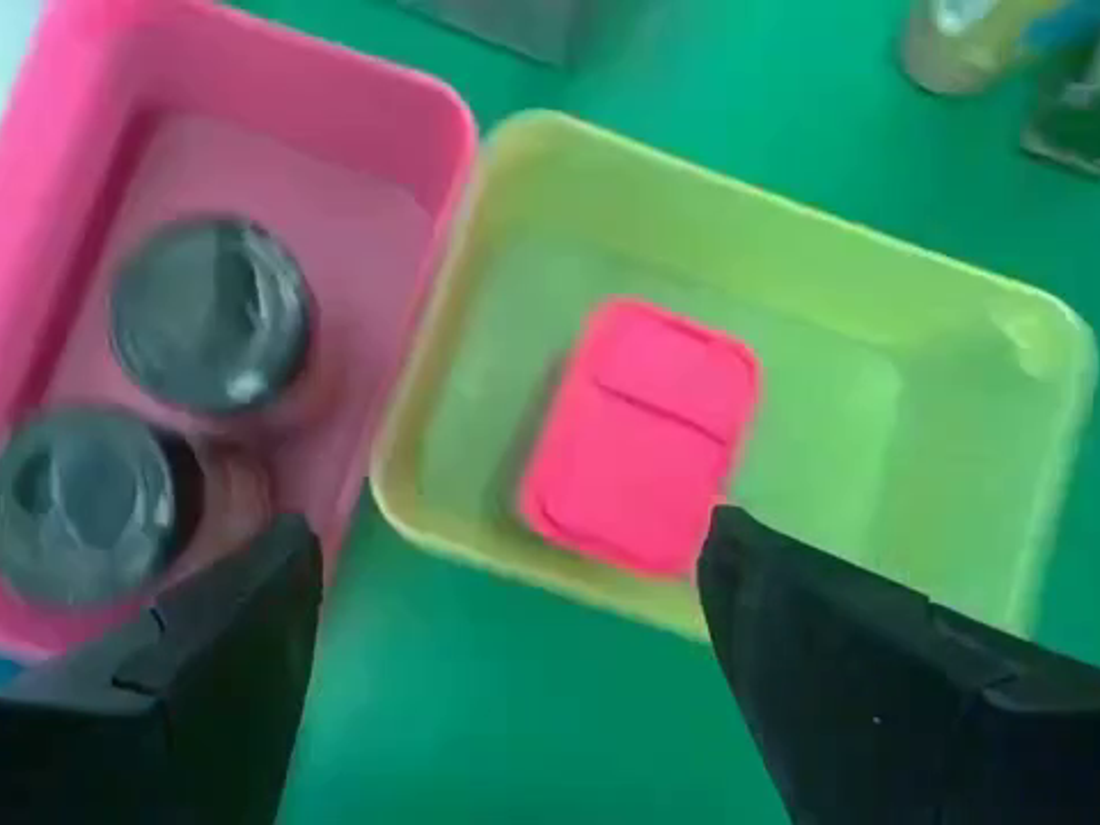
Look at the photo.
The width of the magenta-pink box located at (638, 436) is five centimetres.
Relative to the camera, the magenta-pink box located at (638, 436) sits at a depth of nineteen centimetres.
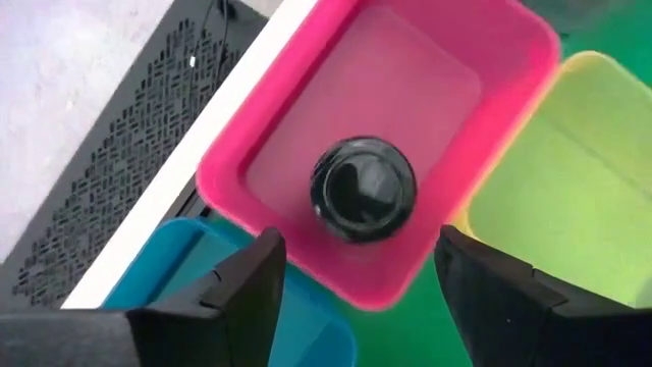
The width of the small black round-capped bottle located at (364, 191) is four centimetres.
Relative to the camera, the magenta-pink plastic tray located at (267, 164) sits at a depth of twenty-four centimetres.
